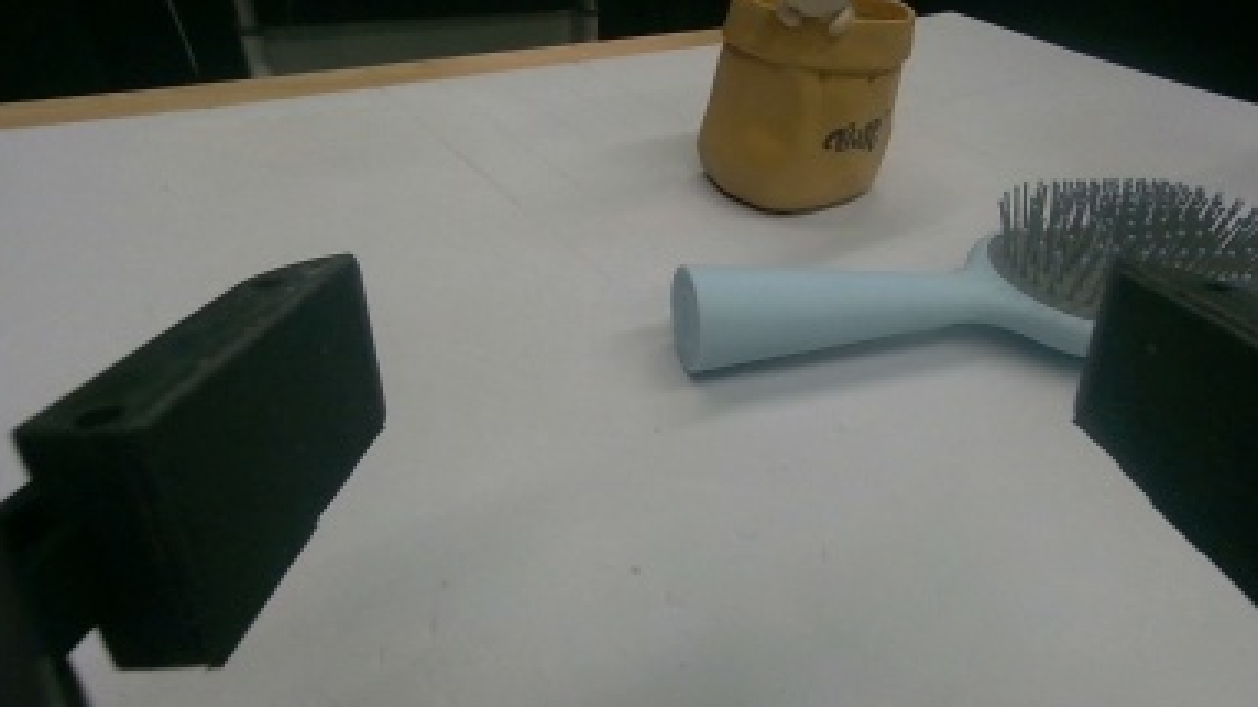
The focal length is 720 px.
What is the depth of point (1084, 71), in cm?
54.6
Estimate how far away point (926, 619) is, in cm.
15.2
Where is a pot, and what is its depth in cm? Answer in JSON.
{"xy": [810, 100], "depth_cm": 27.3}
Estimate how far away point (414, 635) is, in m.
0.138
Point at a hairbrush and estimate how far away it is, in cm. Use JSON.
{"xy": [919, 282], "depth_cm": 22.4}
